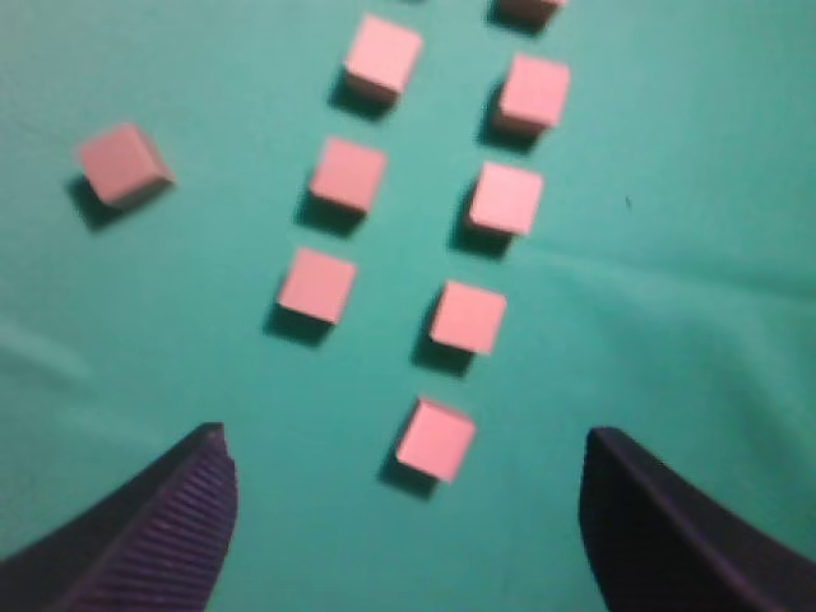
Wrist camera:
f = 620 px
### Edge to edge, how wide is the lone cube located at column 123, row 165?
roughly 3.6 cm

